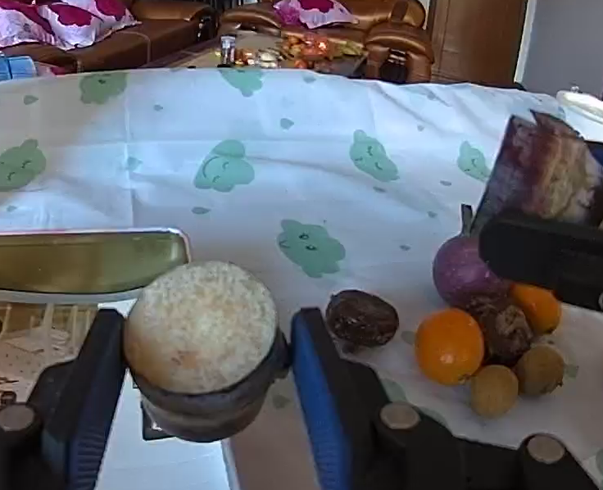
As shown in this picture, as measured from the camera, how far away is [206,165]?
1.340 ft

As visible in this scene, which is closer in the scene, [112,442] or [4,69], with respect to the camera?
[112,442]

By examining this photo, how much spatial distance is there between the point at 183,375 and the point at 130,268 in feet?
0.549

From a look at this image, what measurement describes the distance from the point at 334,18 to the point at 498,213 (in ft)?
11.567

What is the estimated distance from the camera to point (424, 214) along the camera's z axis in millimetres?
394

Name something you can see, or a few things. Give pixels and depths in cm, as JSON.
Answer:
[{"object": "gold metal tray", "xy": [26, 266], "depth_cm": 23.9}, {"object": "table", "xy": [223, 160], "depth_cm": 41.4}, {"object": "dark passion fruit", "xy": [362, 319], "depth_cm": 24.9}]

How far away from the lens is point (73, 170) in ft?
1.224

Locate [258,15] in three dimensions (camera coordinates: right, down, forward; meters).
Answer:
(-0.262, -1.597, 3.245)

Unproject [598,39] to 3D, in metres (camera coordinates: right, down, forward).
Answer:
(2.019, -1.241, 2.671)

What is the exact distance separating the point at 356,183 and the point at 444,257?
0.473ft

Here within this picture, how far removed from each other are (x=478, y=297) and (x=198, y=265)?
0.203m

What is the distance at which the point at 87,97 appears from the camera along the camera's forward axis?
0.399 meters

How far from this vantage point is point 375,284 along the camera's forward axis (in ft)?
1.025

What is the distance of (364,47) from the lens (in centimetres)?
312.0

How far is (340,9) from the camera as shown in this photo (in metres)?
3.303

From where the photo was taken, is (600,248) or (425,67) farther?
(425,67)

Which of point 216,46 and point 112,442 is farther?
point 216,46

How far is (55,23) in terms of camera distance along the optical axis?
7.102 feet
